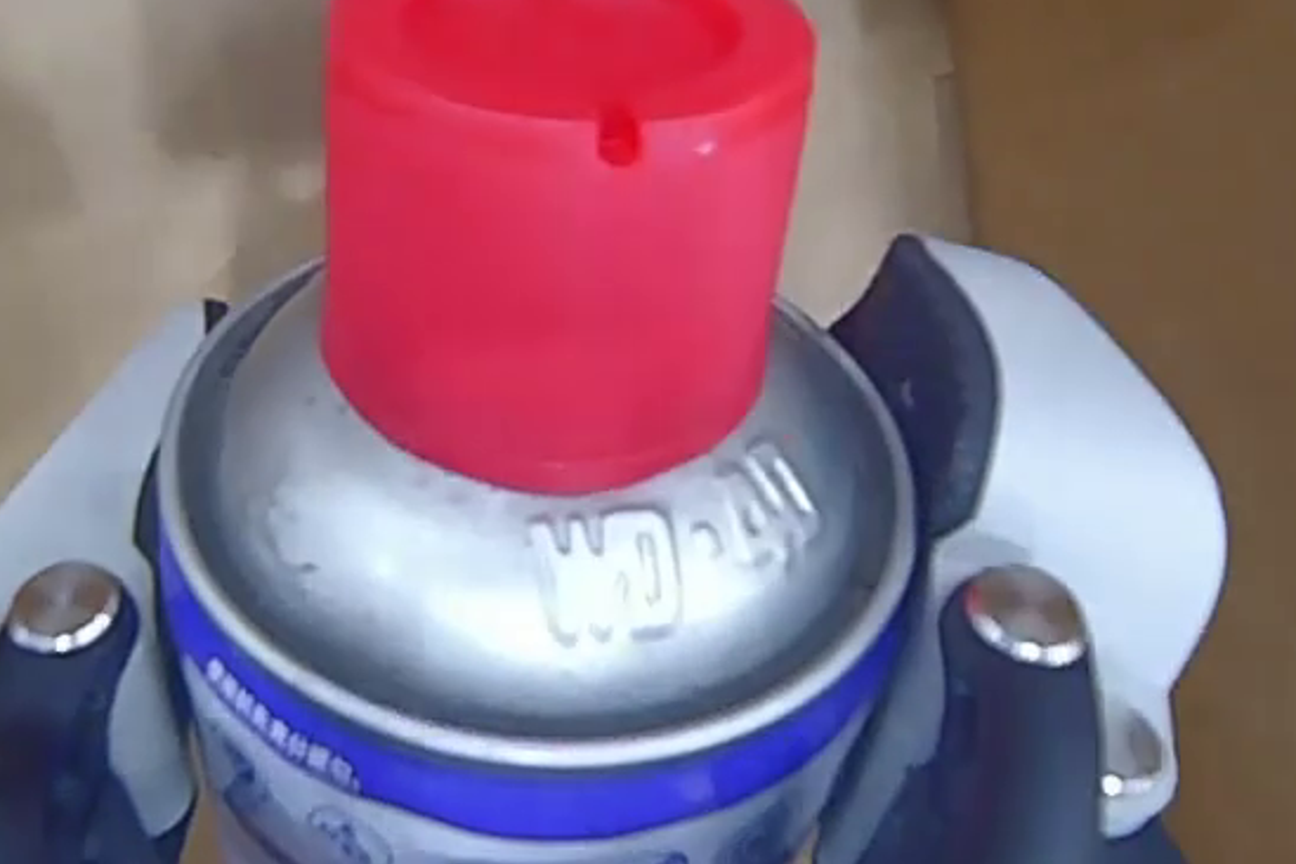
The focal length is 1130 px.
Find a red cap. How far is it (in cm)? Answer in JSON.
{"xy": [555, 204], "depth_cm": 6.4}
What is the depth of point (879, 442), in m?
0.09
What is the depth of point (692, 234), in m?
0.07
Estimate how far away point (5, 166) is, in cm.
21.8
